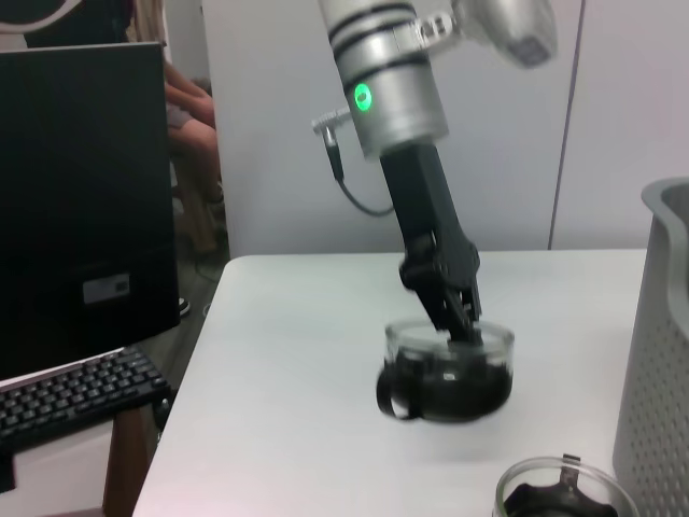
Operator: The point at <85, 490>: more than 30 centimetres from the lens or not?
Robot: Yes.
Operator: Does the point at <74, 93> appear deeper in the image than the point at <236, 197>?
Robot: No.
Operator: How much greater is the camera distance to the point at <38, 291> than to the point at <347, 17>? No need to be exact.
Robot: 30 centimetres.
Operator: Is the point at <418, 55> farther from the camera than the point at <627, 164>, or is it the other way around?
Robot: The point at <627, 164>.
